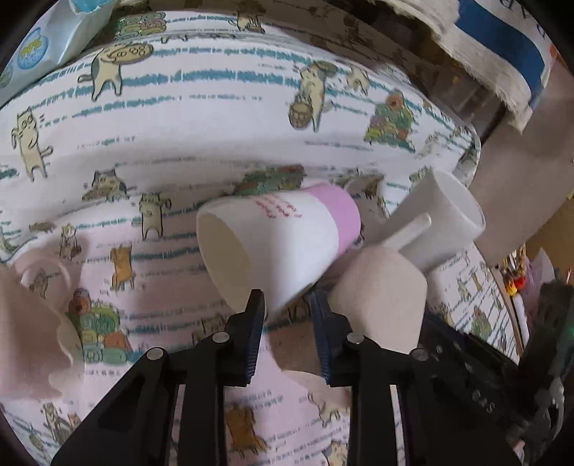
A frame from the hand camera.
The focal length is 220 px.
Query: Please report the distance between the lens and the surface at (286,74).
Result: 0.112 metres
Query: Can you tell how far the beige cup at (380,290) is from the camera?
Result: 0.122 metres
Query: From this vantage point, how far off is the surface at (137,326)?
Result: 0.125 metres
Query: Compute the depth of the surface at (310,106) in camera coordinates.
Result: 0.134 metres
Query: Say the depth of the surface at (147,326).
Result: 0.128 metres
